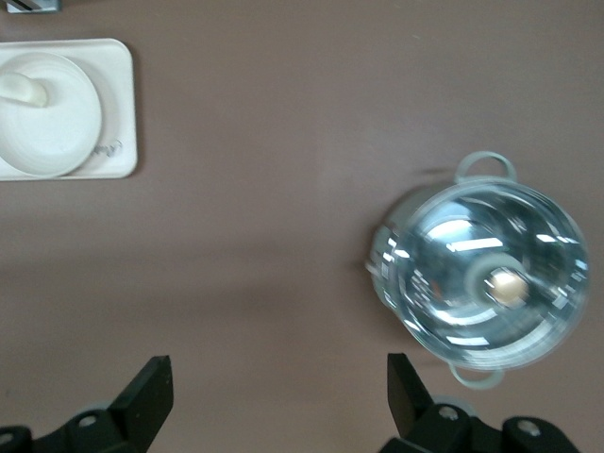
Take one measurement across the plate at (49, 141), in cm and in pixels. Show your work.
Actual size: about 19.9 cm
Edge pixels: (50, 54), (50, 176)
Size in the image = 176 - 54 = 122 px
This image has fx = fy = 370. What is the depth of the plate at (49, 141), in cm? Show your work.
Distance = focal length * actual size / size in the image = 370 * 19.9 / 122 = 60.4 cm
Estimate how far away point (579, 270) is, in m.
0.454
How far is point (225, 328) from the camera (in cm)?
61.9
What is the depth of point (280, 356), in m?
0.617
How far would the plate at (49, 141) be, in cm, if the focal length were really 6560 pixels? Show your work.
Distance = focal length * actual size / size in the image = 6560 * 19.9 / 122 = 1070.0 cm
